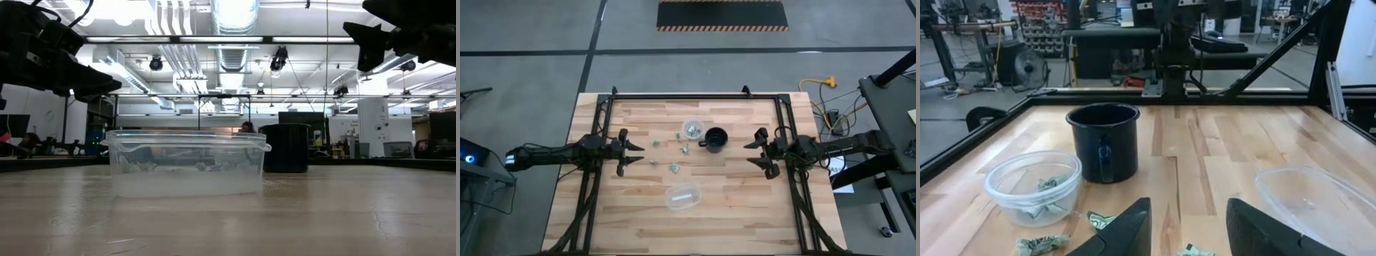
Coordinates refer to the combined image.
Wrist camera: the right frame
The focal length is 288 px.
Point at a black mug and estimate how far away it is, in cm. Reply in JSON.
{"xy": [1103, 139], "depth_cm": 38.6}
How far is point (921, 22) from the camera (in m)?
3.159
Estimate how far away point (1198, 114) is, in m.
0.653
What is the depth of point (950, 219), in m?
0.351
